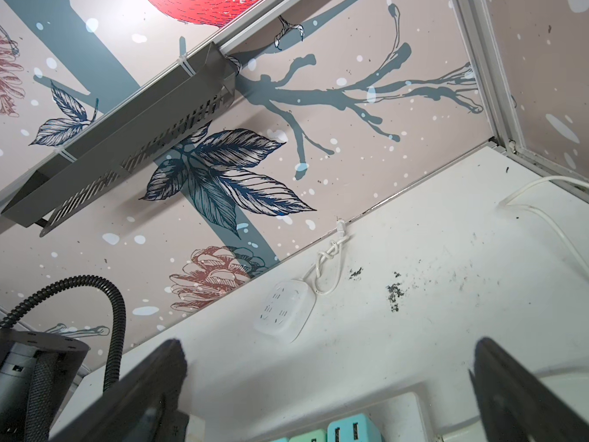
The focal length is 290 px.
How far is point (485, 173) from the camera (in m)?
0.535
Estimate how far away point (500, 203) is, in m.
0.458
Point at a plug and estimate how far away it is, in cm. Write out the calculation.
Pixel: (351, 433)
Edge pixels: (327, 432), (379, 432)
Size in pixels = 379 - 327 = 52 px
Actual size ~ 4.7 cm
Depth = focal length * actual size / size in pixels = 290 * 4.7 / 52 = 26.2 cm
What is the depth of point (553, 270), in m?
0.344
